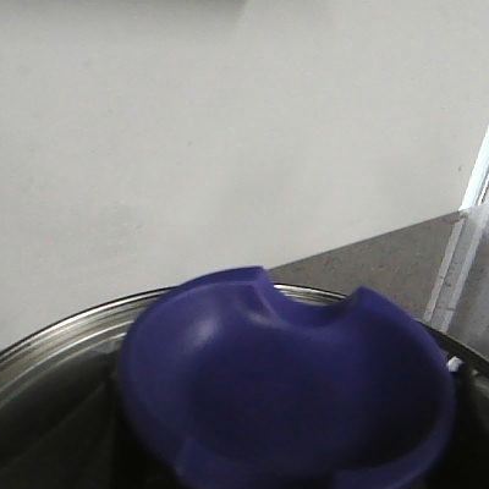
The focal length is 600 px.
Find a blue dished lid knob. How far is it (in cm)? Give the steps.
Pixel: (289, 410)
Endpoints: (120, 364), (451, 430)
Apparent size = sqrt((451 - 120)**2 + (430 - 364)**2) = 338 px
True size ~ 5.8 cm
Distance = focal length * true size / apparent size = 600 * 5.8 / 338 = 10.3 cm
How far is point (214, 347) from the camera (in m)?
0.120
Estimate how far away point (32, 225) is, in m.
0.400
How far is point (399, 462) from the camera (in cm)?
9.5
